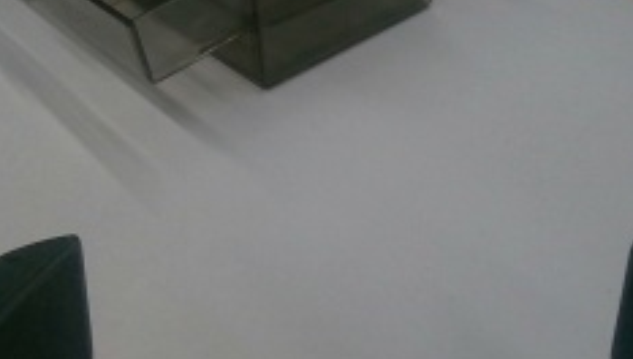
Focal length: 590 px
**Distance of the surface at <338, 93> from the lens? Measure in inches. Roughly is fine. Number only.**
12

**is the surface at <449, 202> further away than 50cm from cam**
no

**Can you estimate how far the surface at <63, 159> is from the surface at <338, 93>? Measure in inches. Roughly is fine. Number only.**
6

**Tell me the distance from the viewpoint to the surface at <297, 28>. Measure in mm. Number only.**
312

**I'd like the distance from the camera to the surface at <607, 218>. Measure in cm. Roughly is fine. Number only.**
25

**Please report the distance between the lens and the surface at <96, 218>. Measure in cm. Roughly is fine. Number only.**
25

